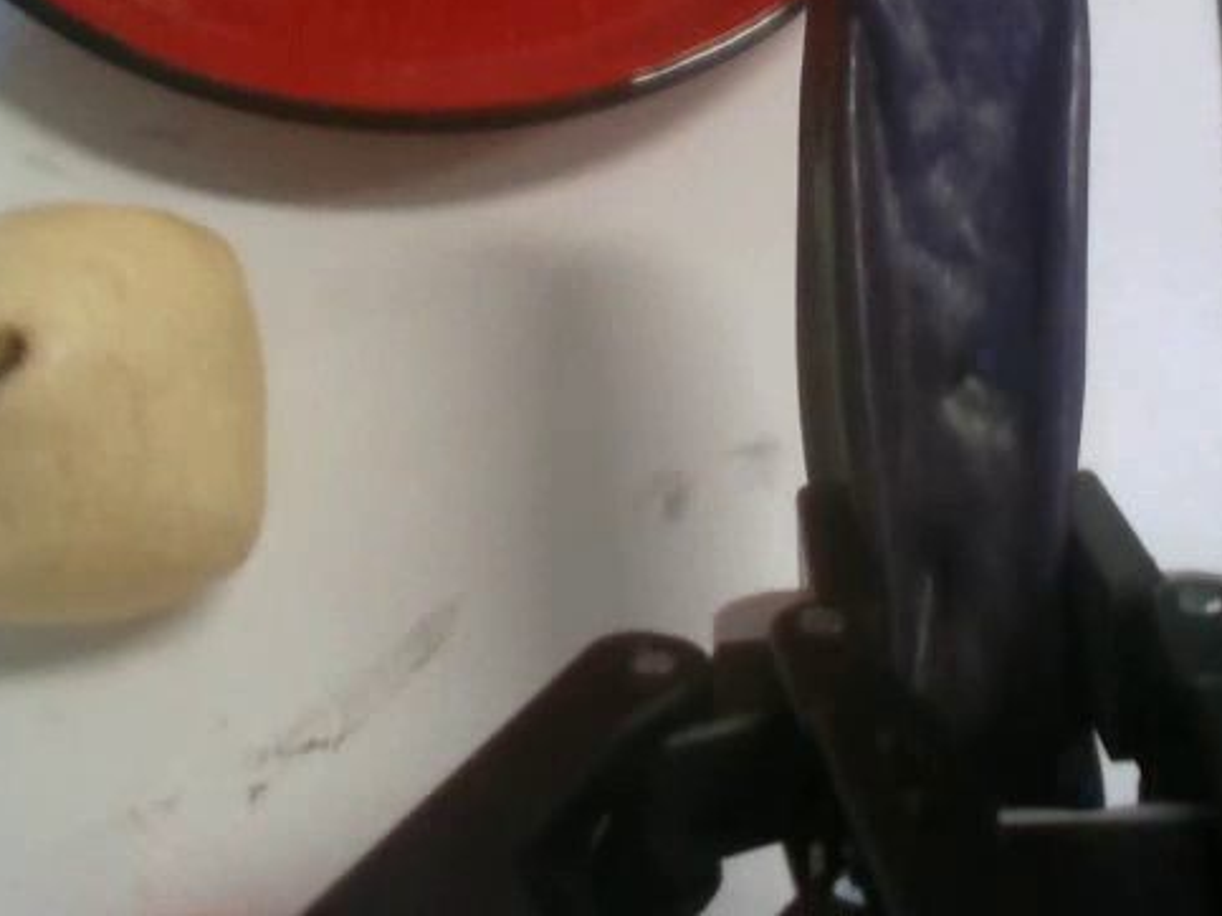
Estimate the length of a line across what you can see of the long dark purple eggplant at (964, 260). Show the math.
True size ~ 3.2 cm
Edges: (799, 258), (1083, 262)
Apparent size = sqrt((1083 - 799)**2 + (262 - 258)**2) = 284 px
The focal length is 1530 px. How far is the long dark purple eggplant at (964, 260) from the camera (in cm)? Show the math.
Depth = focal length * true size / apparent size = 1530 * 3.2 / 284 = 17.2 cm
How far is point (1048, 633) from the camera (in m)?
0.165
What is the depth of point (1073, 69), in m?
0.171
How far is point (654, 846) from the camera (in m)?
0.125
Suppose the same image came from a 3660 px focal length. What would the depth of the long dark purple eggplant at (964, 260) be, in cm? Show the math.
Depth = focal length * true size / apparent size = 3660 * 3.2 / 284 = 41.2 cm
